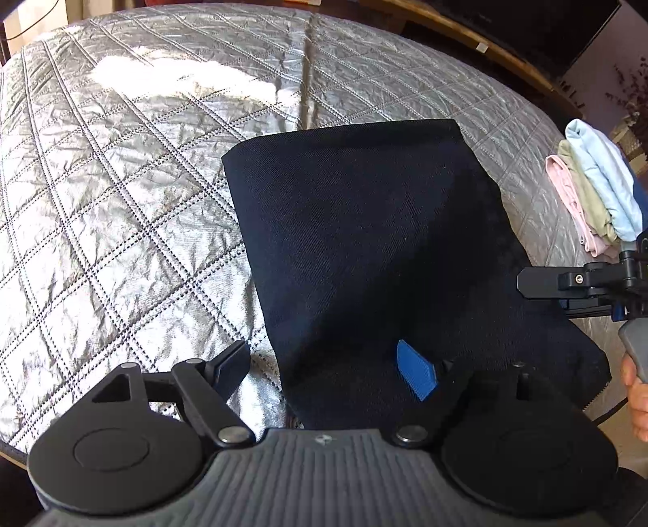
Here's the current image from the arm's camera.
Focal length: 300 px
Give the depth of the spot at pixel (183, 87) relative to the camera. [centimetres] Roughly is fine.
23

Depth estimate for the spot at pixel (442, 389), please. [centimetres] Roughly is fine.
8

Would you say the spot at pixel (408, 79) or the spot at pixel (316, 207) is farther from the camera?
spot at pixel (408, 79)

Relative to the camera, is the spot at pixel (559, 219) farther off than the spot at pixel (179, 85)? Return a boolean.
True

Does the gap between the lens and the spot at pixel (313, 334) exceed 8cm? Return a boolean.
True

